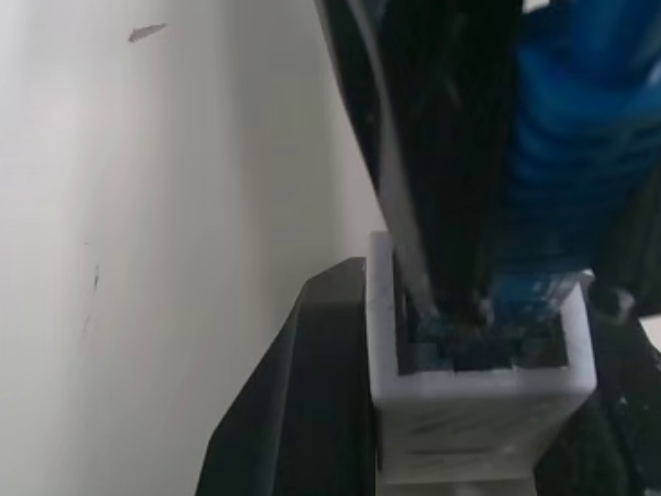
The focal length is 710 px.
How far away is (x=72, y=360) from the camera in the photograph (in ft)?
0.34

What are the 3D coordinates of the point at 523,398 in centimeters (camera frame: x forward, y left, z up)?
(6.5, -1.8, -1.4)

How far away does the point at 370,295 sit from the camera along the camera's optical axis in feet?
0.24

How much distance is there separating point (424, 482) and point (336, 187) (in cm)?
4.6

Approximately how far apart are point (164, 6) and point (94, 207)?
4.1 centimetres

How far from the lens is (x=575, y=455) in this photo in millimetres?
68

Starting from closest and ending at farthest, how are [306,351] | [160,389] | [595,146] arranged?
[595,146], [306,351], [160,389]

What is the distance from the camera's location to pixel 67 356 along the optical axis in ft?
0.34

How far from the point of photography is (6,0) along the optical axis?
0.13 metres

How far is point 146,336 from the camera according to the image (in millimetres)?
103

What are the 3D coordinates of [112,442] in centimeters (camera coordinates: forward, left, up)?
(9.7, 2.9, -2.6)

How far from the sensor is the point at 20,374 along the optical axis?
0.10 meters

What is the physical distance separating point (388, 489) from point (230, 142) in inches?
2.32

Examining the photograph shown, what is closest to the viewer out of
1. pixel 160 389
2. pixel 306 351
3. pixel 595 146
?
pixel 595 146

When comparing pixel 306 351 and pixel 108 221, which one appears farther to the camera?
pixel 108 221

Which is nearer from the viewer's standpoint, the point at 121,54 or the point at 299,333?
the point at 299,333

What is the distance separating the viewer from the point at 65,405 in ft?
0.33

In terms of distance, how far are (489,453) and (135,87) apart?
0.273ft

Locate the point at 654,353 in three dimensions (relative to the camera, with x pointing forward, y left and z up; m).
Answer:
(0.069, -0.033, -0.011)

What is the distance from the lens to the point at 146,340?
103 mm

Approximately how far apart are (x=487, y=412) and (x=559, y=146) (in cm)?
3.0
